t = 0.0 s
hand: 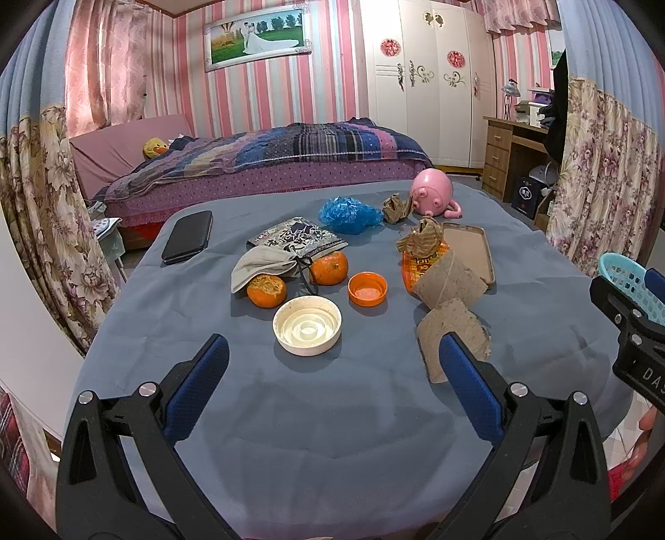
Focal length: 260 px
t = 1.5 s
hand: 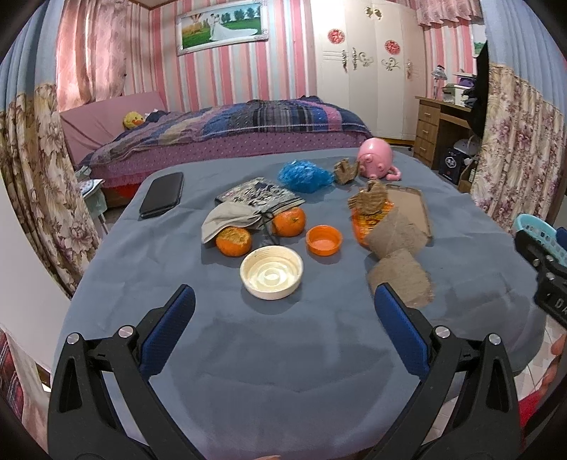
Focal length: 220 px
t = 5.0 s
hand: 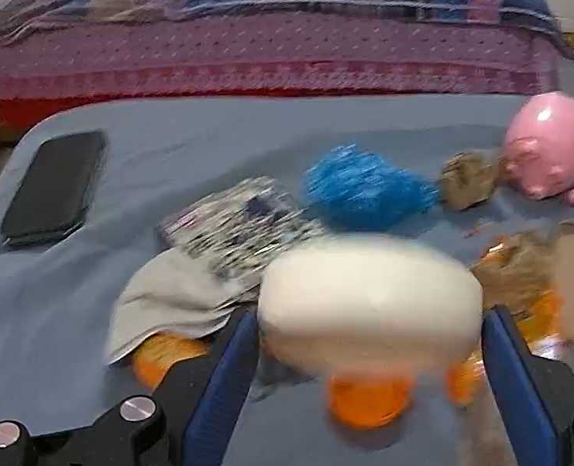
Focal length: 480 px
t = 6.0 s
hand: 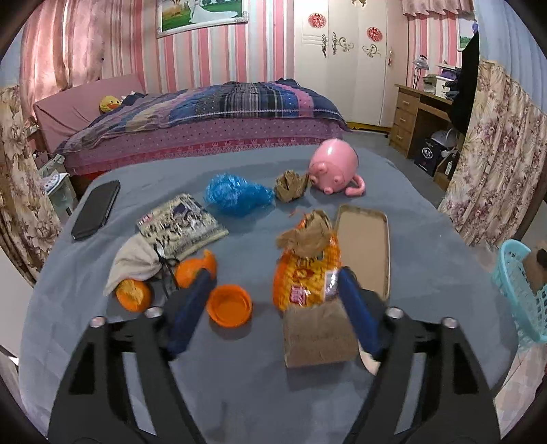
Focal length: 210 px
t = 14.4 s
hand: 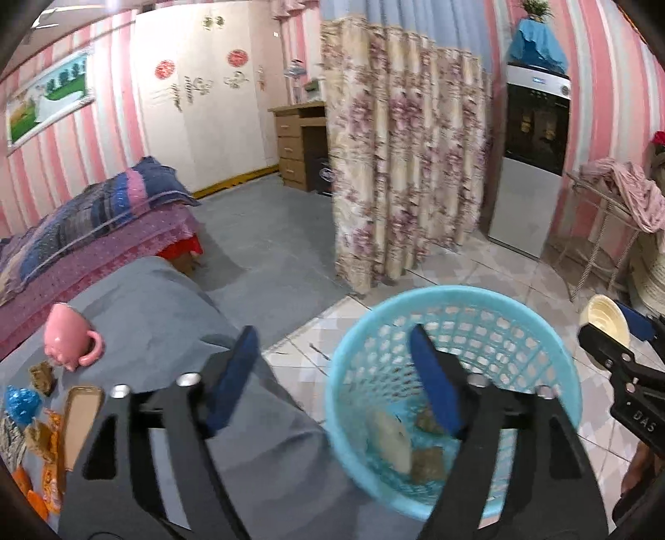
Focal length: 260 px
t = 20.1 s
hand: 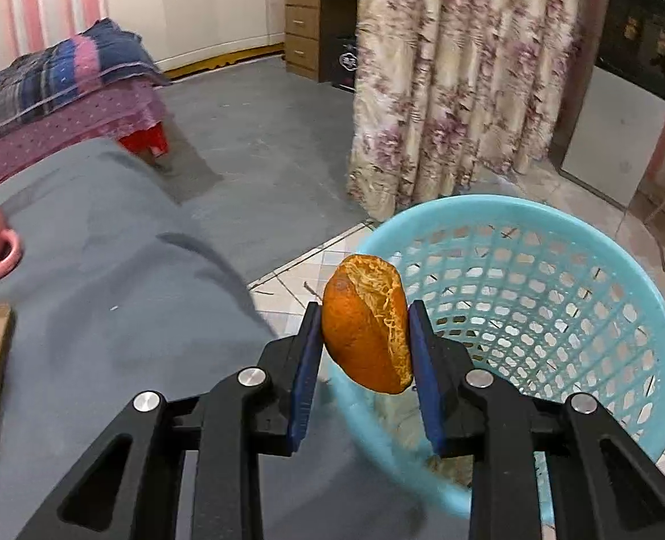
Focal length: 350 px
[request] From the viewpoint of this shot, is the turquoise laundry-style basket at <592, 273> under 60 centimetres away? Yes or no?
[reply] Yes
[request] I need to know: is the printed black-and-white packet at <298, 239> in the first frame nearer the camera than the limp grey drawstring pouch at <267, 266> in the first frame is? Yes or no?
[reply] No
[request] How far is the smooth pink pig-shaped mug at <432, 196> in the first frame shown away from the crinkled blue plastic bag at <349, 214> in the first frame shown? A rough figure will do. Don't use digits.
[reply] Fifteen centimetres
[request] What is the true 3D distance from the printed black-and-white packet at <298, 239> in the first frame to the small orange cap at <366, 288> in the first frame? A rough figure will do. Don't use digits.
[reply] Thirteen centimetres
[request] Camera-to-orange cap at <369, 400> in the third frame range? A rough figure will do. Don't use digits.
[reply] Twenty-three centimetres
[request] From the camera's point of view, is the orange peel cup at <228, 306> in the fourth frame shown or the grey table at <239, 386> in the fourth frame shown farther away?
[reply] The orange peel cup
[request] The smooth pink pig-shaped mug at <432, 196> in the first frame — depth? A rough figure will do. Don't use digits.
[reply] Forty centimetres
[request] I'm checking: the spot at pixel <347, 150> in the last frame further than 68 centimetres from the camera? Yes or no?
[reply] Yes
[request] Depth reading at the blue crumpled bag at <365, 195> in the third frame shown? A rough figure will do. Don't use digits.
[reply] Thirty-three centimetres
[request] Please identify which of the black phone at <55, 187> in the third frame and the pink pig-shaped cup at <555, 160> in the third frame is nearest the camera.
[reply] The pink pig-shaped cup
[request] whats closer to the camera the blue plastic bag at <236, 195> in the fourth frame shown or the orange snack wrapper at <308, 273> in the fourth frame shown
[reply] The orange snack wrapper
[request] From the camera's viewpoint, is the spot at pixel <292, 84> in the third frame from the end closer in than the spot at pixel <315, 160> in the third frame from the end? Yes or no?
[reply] No
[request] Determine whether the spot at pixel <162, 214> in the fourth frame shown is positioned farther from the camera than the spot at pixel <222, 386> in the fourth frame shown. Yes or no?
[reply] Yes
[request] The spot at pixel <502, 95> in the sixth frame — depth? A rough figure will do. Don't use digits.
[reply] Ninety centimetres
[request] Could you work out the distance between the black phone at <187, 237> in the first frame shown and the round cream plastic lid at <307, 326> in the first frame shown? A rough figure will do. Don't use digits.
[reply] Twenty-nine centimetres
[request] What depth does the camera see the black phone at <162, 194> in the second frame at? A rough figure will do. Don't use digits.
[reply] Thirty-eight centimetres
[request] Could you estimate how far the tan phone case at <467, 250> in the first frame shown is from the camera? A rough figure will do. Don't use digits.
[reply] Thirty-three centimetres
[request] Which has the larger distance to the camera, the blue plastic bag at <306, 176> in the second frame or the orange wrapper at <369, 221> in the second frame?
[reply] The blue plastic bag
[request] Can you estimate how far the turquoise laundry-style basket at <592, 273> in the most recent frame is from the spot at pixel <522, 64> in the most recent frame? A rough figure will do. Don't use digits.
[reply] Eighty-eight centimetres
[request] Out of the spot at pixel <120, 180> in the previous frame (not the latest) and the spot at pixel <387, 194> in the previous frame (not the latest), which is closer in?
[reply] The spot at pixel <387, 194> in the previous frame (not the latest)
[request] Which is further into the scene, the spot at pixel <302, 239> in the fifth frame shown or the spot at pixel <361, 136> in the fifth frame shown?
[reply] The spot at pixel <302, 239> in the fifth frame shown
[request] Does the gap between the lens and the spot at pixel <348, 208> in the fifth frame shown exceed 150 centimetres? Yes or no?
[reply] No
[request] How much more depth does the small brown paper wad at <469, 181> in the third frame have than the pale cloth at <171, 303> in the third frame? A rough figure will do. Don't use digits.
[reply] Seven centimetres
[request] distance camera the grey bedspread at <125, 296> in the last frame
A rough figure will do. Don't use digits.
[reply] Twenty-one centimetres
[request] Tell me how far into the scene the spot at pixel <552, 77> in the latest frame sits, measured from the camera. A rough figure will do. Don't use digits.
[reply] Eighty-five centimetres
